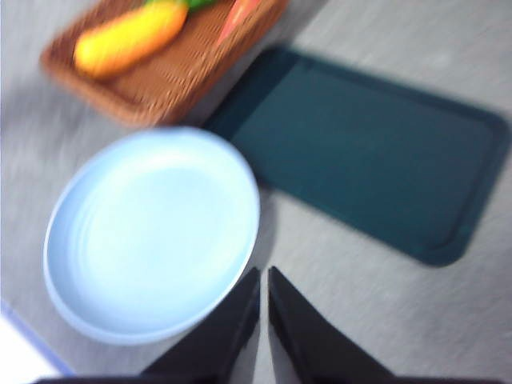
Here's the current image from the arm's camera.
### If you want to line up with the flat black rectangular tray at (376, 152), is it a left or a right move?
right

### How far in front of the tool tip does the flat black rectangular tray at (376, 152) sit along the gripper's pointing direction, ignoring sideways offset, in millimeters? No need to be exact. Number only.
222

